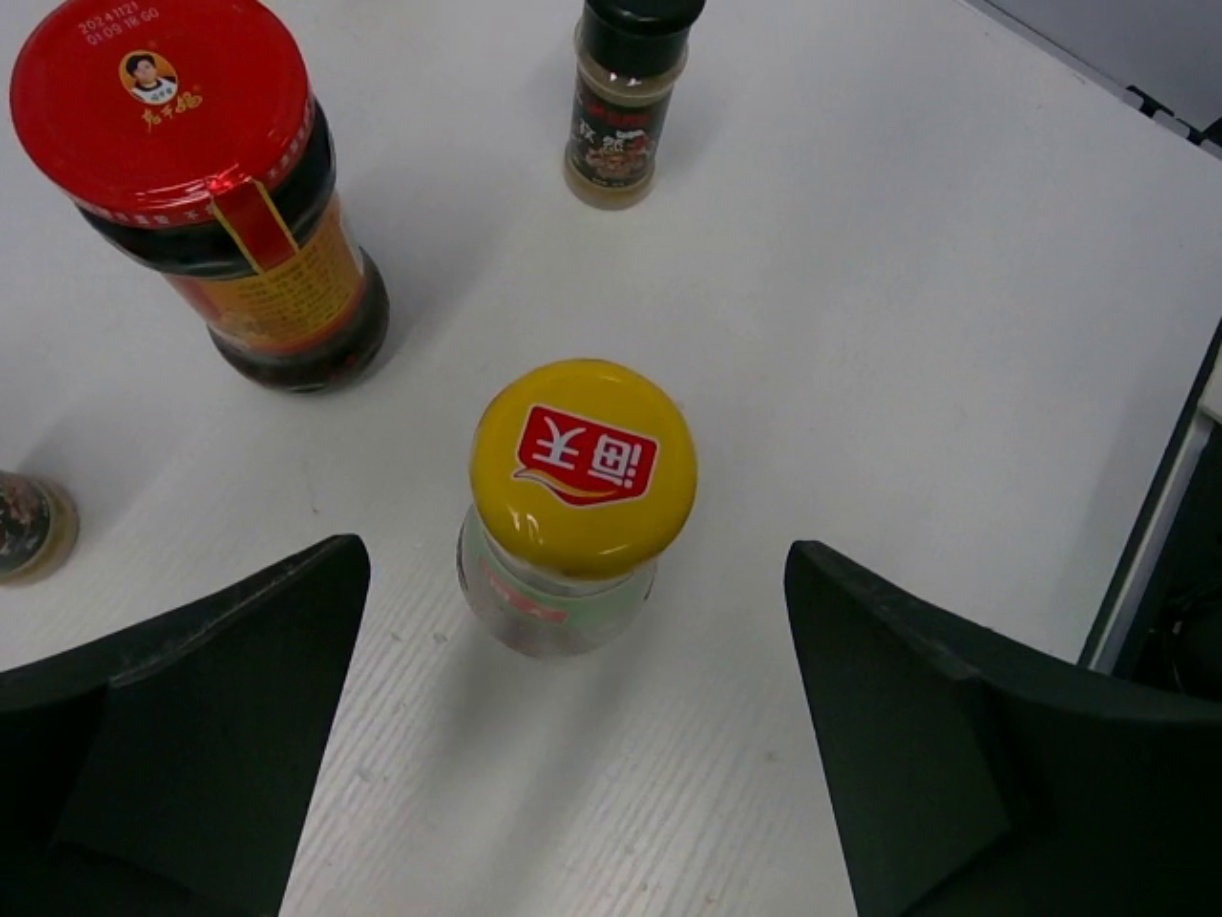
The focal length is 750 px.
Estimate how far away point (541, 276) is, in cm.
31.4
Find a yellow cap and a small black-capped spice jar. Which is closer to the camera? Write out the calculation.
Yellow cap: at (583, 457), depth ≈ 10.4 cm
Small black-capped spice jar: at (631, 39), depth ≈ 23.5 cm
Compare the depths: 10.4 < 23.5
Closer: yellow cap
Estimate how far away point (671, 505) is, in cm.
10.5
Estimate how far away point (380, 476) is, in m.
0.287
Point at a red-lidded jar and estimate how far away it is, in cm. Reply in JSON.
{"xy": [188, 138], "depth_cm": 16.7}
